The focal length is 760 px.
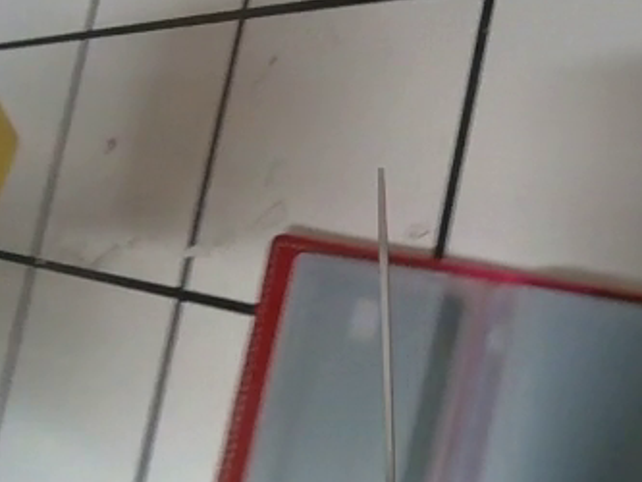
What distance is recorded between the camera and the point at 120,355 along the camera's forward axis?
27.9cm

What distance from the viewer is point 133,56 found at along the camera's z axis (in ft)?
1.023

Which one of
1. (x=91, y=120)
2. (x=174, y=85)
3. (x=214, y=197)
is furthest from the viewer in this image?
(x=91, y=120)

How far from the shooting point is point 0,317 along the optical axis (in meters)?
0.339

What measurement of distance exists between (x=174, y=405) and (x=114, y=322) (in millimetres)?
48

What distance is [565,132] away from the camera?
0.182 metres

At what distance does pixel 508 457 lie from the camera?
173 millimetres

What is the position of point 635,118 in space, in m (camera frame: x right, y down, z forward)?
(0.072, -0.028, 0.172)

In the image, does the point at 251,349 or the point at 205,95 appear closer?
the point at 251,349

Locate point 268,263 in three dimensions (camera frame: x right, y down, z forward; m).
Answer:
(-0.016, 0.007, 0.238)

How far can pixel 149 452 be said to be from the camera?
0.258 metres

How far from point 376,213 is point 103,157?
0.143 m

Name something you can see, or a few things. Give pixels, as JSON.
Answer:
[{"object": "credit card", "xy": [386, 363]}]

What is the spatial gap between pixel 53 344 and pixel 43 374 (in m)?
0.013

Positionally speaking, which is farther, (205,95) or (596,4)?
(205,95)

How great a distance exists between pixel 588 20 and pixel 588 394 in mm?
91

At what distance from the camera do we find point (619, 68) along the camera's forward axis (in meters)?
0.177

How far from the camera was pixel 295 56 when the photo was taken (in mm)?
250
